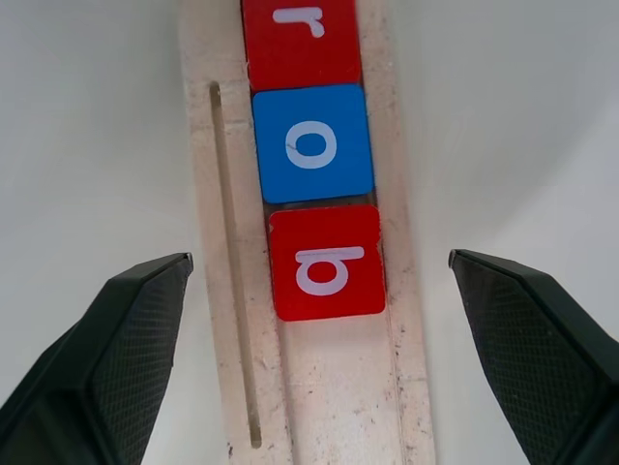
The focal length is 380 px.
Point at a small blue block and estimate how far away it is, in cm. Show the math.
Position in the image: (312, 138)
Edge pixels: (307, 88), (319, 199)
Span in the image = √((319 - 307)² + (199 - 88)²) = 112 px
Real span ≈ 3.0 cm
Distance = focal length · real span / span in the image = 380 · 3.0 / 112 = 10.2 cm
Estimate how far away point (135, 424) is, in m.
0.07
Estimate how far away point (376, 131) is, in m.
0.11
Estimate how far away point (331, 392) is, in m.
0.11
